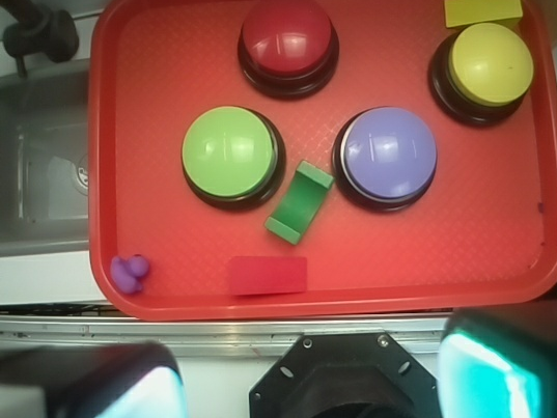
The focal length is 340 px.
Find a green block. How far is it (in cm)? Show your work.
Pixel: (288, 221)
Opposite edges: (280, 236), (319, 169)
Size in pixels = sqrt((319 - 280)**2 + (236 - 169)**2) = 78 px
Actual size ~ 5.8 cm
Depth = focal length * actual size / size in pixels = 340 * 5.8 / 78 = 25.3 cm
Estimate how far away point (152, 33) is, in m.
0.292
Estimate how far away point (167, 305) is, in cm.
27.4
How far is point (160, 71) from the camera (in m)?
0.290
